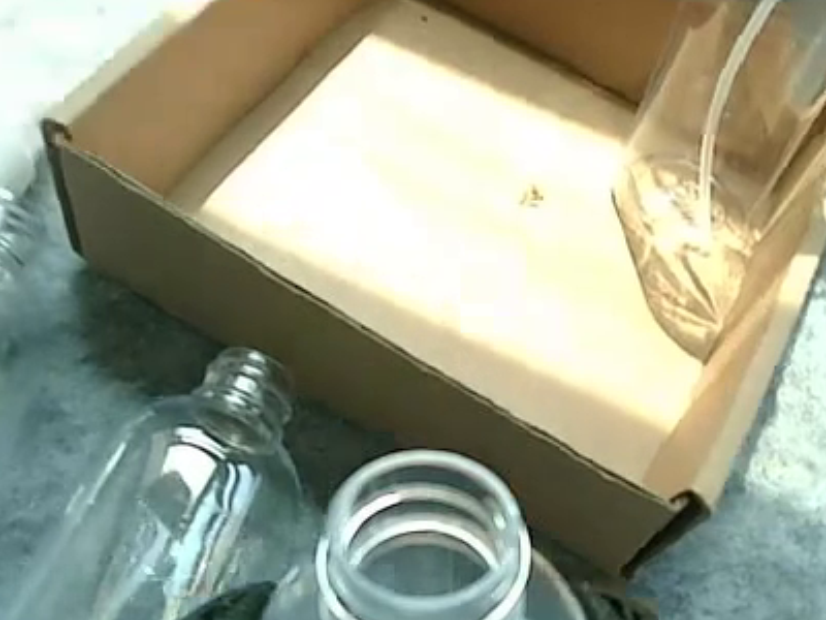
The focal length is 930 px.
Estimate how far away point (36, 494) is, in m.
0.20
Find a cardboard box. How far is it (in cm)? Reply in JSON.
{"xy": [347, 162], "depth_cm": 25.5}
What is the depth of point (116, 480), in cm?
19.9
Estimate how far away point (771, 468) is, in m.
0.23
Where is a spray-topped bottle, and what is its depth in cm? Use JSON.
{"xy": [779, 9], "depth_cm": 21.5}
